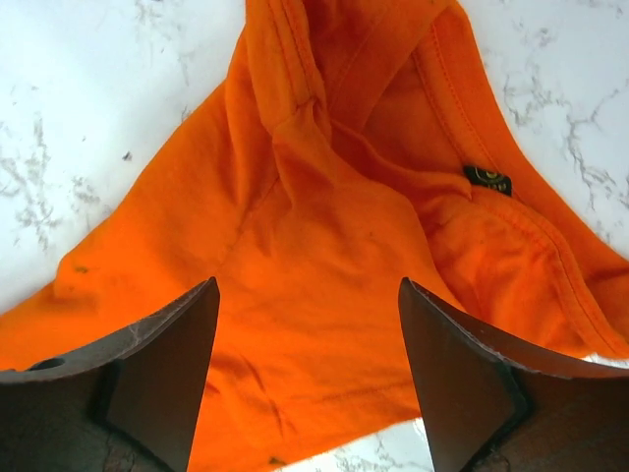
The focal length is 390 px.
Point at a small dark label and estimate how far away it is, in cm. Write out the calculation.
Pixel: (488, 179)
Opposite edges: (463, 171), (512, 187)
Apparent size = √((512 − 463)² + (187 − 171)²) = 52 px
Physical size ≈ 2.1 cm
Depth = focal length × physical size ÷ apparent size = 390 × 2.1 ÷ 52 = 15.8 cm
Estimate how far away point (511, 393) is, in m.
0.07
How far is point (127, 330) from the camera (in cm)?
9.6
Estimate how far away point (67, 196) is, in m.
0.22
